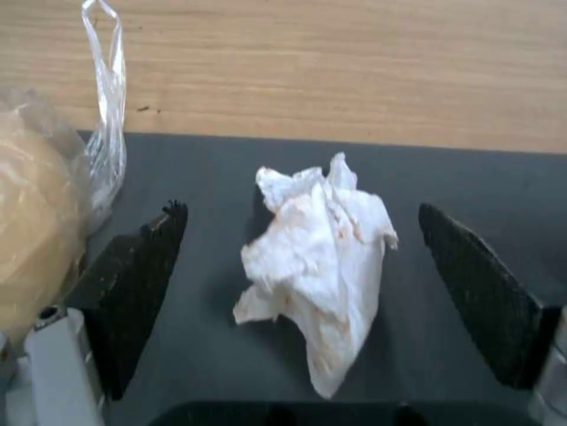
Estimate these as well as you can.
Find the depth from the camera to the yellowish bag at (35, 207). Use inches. 4.4 in
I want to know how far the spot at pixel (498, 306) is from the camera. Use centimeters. 8.3 cm
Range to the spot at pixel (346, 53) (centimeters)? 23.2 cm
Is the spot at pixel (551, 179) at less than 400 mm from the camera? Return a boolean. True
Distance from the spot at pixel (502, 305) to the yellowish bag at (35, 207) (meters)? 0.165 m
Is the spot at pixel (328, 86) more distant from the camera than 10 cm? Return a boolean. True
